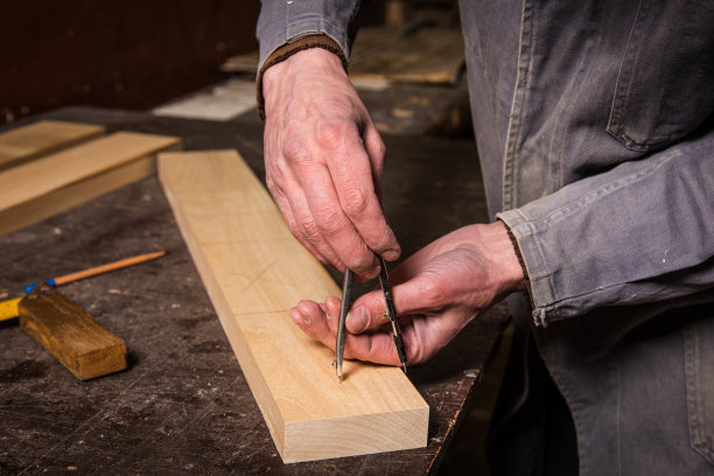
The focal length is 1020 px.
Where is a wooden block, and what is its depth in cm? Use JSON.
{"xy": [266, 326], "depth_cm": 79.3}
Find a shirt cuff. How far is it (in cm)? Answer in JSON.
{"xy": [289, 53], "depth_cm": 83.0}
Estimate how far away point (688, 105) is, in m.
0.79
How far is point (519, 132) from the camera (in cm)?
88.2
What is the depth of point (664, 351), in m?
0.89
